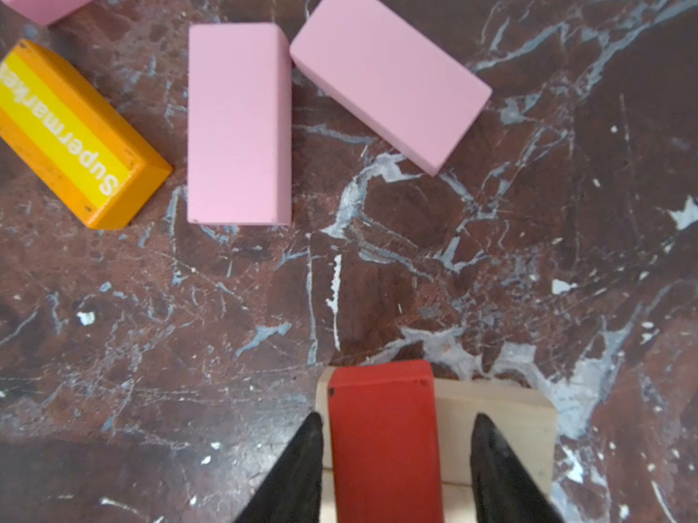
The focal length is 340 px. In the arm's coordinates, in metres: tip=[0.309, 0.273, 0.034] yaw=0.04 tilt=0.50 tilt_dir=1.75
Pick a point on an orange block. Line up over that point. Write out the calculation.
Orange block: at (67, 135)
Going straight down, the gripper lands at: (390, 429)
Error right in the picture ~ -0.106 m
Error up in the picture ~ 0.083 m
Picture right, in the arm's axes = (cos(yaw), sin(yaw)) = (cos(0.04), sin(0.04)) = (0.999, 0.040)
Picture up, in the arm's axes = (-sin(yaw), cos(yaw)) = (-0.040, 0.999)
Move = error right * picture right + error up * picture up = -0.106 * (0.999, 0.040) + 0.083 * (-0.040, 0.999) = (-0.109, 0.079) m
New position = tip + move = (0.309, 0.273) + (-0.109, 0.079) = (0.200, 0.352) m
Length of the move = sqrt((-0.109)**2 + 0.079**2) = 0.135 m
Lined up before moving (within 0.02 m)? 0.135 >= 0.02, so no
